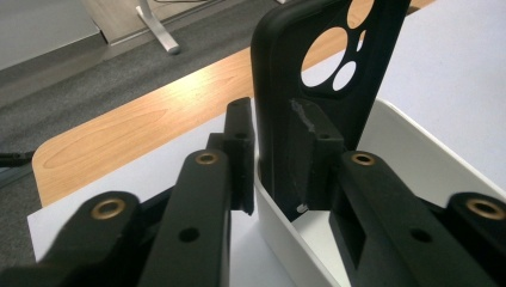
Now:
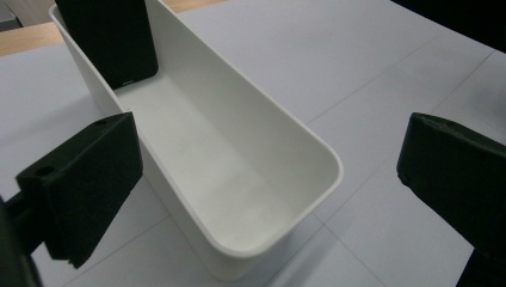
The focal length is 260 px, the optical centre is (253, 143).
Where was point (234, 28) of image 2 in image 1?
[410, 78]
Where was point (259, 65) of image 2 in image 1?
[476, 151]
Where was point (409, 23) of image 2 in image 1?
out of view
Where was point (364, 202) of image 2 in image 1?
out of view
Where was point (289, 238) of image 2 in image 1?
out of view
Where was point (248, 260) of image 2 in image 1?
out of view
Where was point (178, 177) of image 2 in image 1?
out of view
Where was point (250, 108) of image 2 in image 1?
out of view
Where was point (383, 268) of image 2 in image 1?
out of view
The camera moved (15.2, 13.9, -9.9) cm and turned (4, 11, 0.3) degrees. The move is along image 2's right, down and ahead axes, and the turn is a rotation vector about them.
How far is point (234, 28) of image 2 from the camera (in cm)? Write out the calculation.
Match in image 1: (410, 78)
Lens distortion: small
With the camera's turn undone = (410, 78) rotated by (-4, -11, -0.3) degrees = (346, 101)
Disparity in x = 346 - 234 = 112 px
Pixels from centre = 346 - 253 = 93 px
Depth = (focal length * move right - pixels from centre * move ahead) / disparity = (260 * 15.2 - 93 * (-9.9)) / 112 = (3952 - (-920.7)) / 112 = 4872.7 / 112 = 43.5 cm
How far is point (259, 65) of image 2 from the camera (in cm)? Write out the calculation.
Match in image 1: (476, 151)
Lens distortion: small
With the camera's turn undone = (476, 151) rotated by (-4, -11, -0.3) degrees = (402, 166)
Disparity in x = 402 - 259 = 143 px
Pixels from centre = 402 - 253 = 149 px
Depth = (focal length * move right - pixels from centre * move ahead) / disparity = (260 * 15.2 - 149 * (-9.9)) / 143 = (3952 - (-1475.1)) / 143 = 5427.1 / 143 = 38.0 cm
